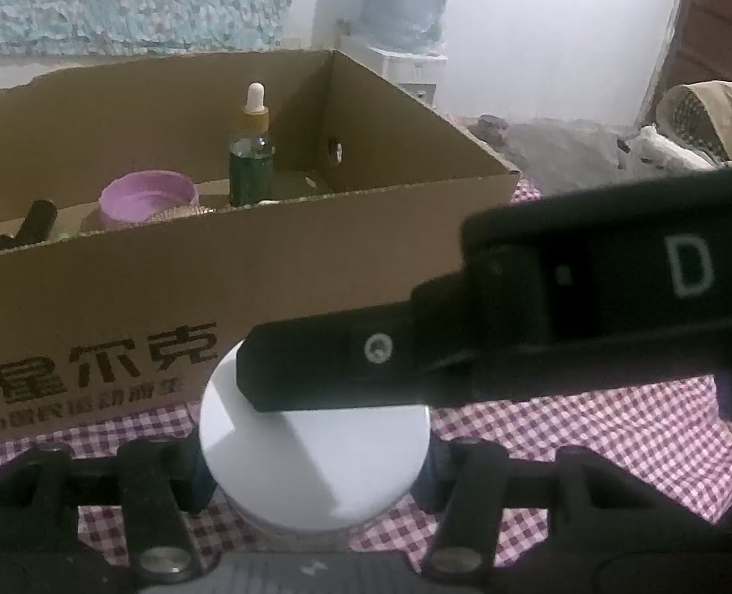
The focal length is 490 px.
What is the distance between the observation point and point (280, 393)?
0.297 feet

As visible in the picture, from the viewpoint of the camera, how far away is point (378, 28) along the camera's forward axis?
1.342 metres

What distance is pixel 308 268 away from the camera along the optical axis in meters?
0.208

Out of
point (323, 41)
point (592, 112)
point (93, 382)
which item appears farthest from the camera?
point (592, 112)

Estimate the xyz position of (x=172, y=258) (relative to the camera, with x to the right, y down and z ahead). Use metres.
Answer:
(-0.071, -0.015, 0.170)

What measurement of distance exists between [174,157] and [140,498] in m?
0.338

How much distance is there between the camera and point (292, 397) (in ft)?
0.293

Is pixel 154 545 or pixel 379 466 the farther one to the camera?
pixel 379 466

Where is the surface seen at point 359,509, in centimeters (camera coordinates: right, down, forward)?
(-0.1, 4.4, 9.4)

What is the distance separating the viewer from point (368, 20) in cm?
135.0

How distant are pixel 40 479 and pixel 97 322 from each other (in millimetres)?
109

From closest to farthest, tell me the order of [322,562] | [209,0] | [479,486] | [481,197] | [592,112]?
[322,562]
[479,486]
[481,197]
[209,0]
[592,112]

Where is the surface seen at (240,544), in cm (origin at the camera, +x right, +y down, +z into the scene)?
(-5.2, 10.7, 18.6)

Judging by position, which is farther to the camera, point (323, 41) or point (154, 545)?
point (323, 41)

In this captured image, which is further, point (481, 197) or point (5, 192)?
point (5, 192)

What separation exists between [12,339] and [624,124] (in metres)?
3.131

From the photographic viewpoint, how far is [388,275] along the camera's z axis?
23.6 cm

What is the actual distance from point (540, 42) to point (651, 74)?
1.166 meters

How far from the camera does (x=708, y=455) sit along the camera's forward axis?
0.260 m

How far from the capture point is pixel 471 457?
0.097 metres

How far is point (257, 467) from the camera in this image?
96 millimetres

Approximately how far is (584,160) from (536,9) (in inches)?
27.29

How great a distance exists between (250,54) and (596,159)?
2117mm
